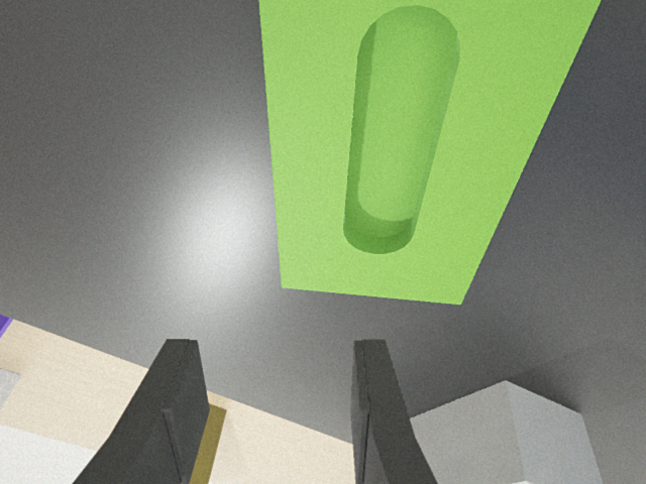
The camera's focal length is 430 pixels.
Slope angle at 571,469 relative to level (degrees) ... 90
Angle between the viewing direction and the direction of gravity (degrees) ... 47
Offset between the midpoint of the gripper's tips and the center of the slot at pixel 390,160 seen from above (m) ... 0.04
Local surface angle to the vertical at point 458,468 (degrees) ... 0
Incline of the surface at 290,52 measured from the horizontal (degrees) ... 0
